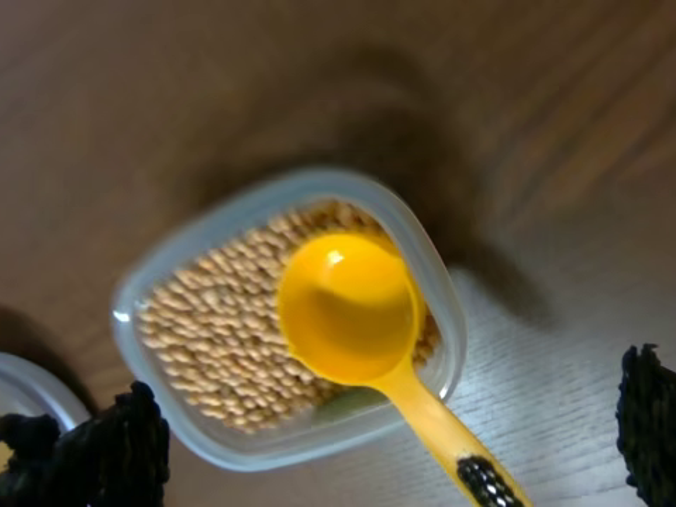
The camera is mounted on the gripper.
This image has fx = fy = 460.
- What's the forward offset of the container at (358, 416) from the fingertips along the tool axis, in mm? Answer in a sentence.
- The fingertips would come level with the container at (358, 416) after a forward move of 89 millimeters.
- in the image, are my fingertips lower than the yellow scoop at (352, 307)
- Yes.
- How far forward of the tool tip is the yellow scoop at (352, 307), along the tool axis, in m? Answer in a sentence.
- Counting only the direction the gripper points, the yellow scoop at (352, 307) is ahead of the jaw tips by 0.111 meters.
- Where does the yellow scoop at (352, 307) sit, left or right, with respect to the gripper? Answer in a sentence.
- In this image, the yellow scoop at (352, 307) sits on the gripper's left.
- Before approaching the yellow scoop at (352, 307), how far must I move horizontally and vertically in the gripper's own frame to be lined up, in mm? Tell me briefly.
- You'd move 11 millimeters to the left and 41 millimeters down.
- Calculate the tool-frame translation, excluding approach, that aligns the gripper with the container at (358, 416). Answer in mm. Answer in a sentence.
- The gripper should go 8 millimeters to the left and 86 millimeters down.
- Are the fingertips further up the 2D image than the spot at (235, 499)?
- Yes.
